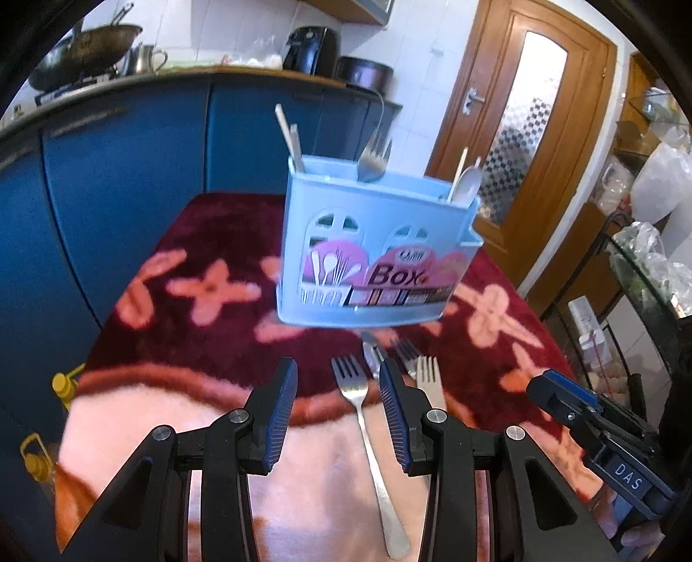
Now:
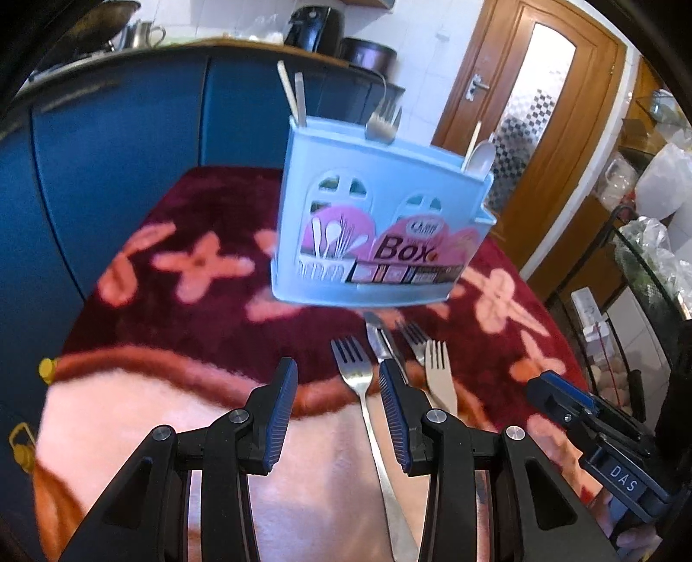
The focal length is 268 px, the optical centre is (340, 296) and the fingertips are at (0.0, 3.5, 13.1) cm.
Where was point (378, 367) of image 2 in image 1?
[374, 380]
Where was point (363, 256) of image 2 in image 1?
[358, 282]
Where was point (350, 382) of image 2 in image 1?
[348, 395]
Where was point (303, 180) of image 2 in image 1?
[302, 218]
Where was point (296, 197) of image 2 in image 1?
[296, 233]
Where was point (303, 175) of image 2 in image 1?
[302, 214]
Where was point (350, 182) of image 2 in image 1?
[343, 219]
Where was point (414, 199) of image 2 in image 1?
[402, 230]
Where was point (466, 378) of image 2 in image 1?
[456, 390]
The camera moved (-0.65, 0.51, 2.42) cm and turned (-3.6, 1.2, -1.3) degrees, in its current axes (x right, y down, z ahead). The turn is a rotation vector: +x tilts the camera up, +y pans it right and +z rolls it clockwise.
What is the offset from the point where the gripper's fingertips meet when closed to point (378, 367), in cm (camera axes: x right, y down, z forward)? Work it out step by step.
In image 1: (374, 380)
Lens distortion: small
With the camera's turn undone = (374, 380) rotated by (3.6, -1.2, 1.3) degrees = (366, 362)
Disparity in x = 366 - 378 = -12 px
Pixels from centre = 366 - 340 = 26 px
Depth = (focal length × move right - pixels from centre × move ahead) / disparity = (268 × (-0.65) - 26 × 2.42) / (-12) = (-174.2 - 62.92) / (-12) = -237.12 / (-12) = 19.8 cm
Right of the camera ≈ 2.9 cm
Down from the camera ≈ 5.5 cm
Offset = (right, down, depth) - fingertips = (2.9, 5.5, 19.8) - (0.0, 3.5, 13.1) = (2.9, 2.0, 6.7) cm
Between the fingers? no
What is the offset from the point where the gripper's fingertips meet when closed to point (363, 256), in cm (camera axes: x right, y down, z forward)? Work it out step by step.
In image 1: (358, 282)
Lens distortion: small
With the camera's turn undone = (358, 282) rotated by (3.6, -1.2, 1.3) degrees = (353, 265)
Disparity in x = 353 - 363 = -10 px
Pixels from centre = 353 - 340 = 13 px
Depth = (focal length × move right - pixels from centre × move ahead) / disparity = (268 × (-0.65) - 13 × 2.42) / (-10) = (-174.2 - 31.46) / (-10) = -205.66 / (-10) = 20.6 cm
Right of the camera = (x - centre x) × depth / focal length = (363 - 340) × 20.6 / 268 = 1.8 cm
Down from the camera = (y - centre y) × depth / focal length = (256 - 296) × 20.6 / 268 = -3.1 cm
Offset = (right, down, depth) - fingertips = (1.8, -3.1, 20.6) - (0.0, 3.5, 13.1) = (1.8, -6.6, 7.5) cm
Between the fingers? no
